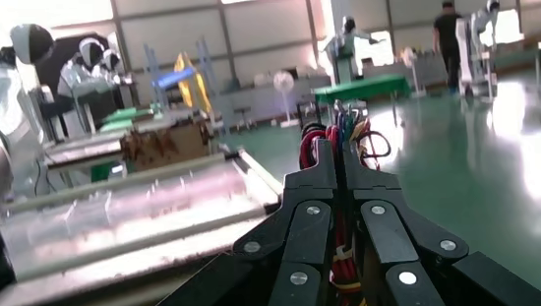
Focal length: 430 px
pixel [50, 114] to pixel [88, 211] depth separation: 2.53 metres
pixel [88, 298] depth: 0.91 metres
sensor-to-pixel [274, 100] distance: 8.17 metres
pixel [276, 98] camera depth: 8.18 metres
